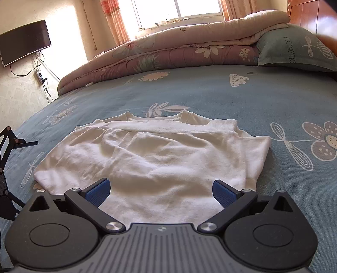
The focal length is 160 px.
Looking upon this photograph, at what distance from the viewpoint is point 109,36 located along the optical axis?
217.7 cm

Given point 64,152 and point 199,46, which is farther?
point 199,46

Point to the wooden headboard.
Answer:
[312, 11]

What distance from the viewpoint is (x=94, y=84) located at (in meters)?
1.020

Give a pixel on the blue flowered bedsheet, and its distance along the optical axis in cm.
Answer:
(210, 90), 43.5 cm

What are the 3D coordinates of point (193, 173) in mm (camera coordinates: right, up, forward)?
(30, -44, 187)

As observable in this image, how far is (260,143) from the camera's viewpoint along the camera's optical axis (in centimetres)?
20.3

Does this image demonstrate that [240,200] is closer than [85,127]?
Yes

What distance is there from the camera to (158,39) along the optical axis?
2.430 feet

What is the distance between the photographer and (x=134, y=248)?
43mm

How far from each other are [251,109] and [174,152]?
0.210 m

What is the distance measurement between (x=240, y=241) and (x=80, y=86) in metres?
1.361

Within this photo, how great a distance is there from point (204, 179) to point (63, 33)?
253.2 centimetres

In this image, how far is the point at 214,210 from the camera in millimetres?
145

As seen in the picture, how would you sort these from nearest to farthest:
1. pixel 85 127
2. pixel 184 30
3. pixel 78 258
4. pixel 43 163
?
1. pixel 78 258
2. pixel 43 163
3. pixel 85 127
4. pixel 184 30

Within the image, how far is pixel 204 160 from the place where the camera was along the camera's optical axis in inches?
7.97

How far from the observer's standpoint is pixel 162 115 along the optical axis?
0.369 meters

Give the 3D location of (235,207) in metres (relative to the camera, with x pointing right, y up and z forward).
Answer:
(0.034, -0.035, 0.069)

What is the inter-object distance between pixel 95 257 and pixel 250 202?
0.076 metres
